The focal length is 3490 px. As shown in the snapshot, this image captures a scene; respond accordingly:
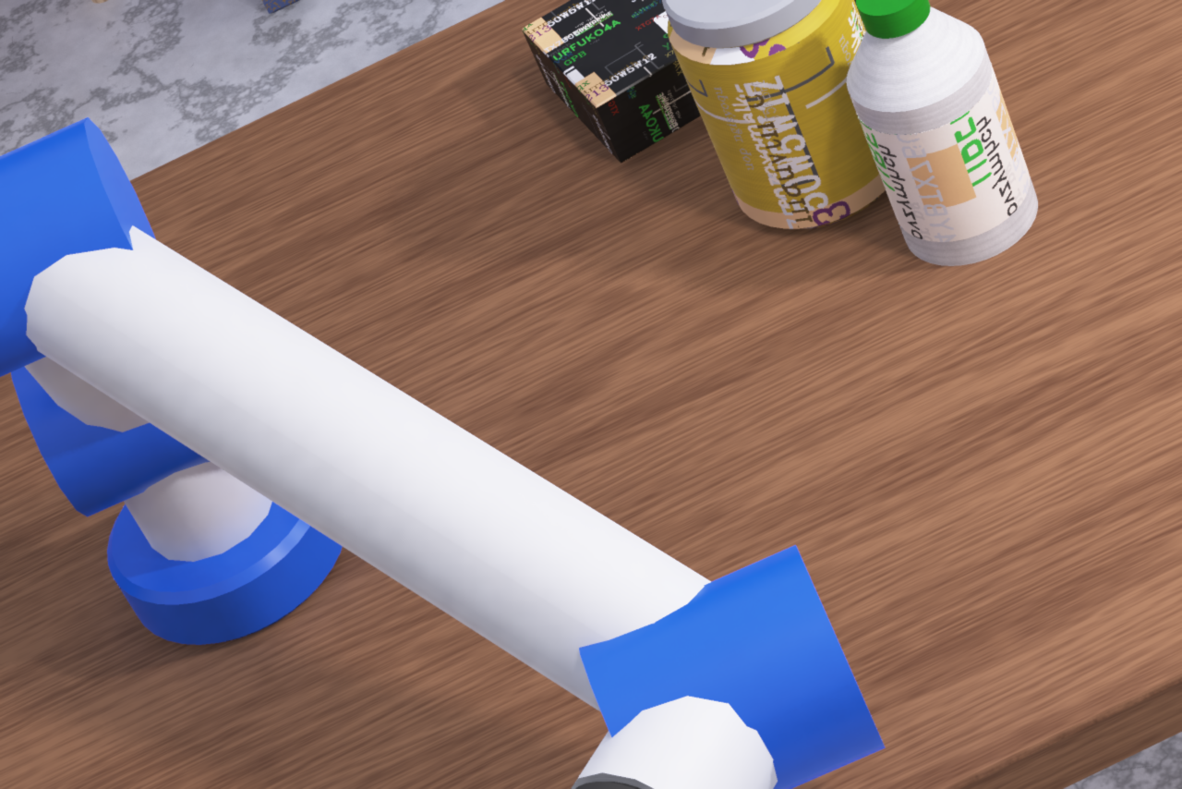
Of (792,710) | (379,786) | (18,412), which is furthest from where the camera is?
(18,412)

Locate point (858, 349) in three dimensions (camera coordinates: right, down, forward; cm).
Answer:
(12.0, -2.0, 156.4)

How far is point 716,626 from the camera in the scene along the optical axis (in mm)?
1258

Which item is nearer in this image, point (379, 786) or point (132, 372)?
point (132, 372)

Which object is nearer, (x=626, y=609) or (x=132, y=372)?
(x=626, y=609)

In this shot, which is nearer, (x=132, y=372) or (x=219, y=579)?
(x=132, y=372)

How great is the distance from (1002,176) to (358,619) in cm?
34.8

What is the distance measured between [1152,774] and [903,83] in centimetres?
78.3

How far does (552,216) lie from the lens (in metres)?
1.71

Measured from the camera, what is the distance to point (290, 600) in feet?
5.12

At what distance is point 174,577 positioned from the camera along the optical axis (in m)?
1.56

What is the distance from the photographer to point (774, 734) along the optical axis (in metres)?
1.25

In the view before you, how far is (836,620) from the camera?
1.45m

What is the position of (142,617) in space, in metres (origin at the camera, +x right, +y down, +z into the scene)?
(-0.203, 0.101, 1.579)

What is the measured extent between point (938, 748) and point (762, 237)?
34.7 centimetres

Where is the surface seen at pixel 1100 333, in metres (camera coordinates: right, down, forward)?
(0.221, -0.027, 1.517)

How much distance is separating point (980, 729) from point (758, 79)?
345 mm

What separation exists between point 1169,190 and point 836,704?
0.42 metres

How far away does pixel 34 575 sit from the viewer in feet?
5.41

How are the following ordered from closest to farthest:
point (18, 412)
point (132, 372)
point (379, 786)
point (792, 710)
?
point (792, 710) < point (132, 372) < point (379, 786) < point (18, 412)

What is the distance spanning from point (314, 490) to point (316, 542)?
0.24 metres

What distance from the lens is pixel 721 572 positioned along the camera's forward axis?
149.1cm

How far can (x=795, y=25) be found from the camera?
1.56 metres
